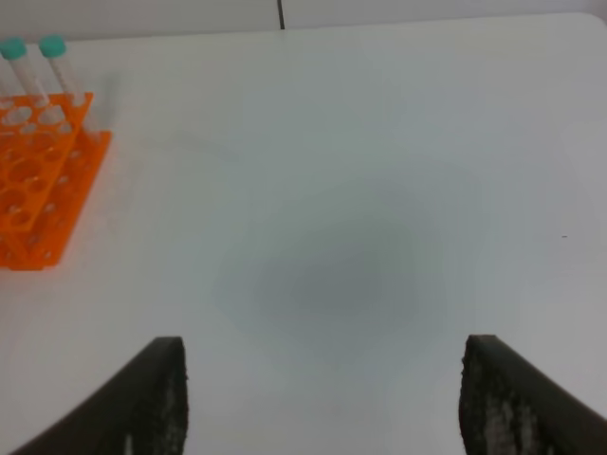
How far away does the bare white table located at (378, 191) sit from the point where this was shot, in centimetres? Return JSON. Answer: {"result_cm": 50.9}
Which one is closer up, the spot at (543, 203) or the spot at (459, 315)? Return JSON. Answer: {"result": "spot at (459, 315)"}
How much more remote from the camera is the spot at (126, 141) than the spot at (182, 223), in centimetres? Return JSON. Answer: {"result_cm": 7.7}
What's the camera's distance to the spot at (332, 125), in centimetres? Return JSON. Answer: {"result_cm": 57.2}
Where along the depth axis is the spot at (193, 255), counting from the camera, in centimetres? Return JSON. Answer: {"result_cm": 47.5}
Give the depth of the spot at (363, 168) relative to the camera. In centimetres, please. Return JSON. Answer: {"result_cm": 52.9}
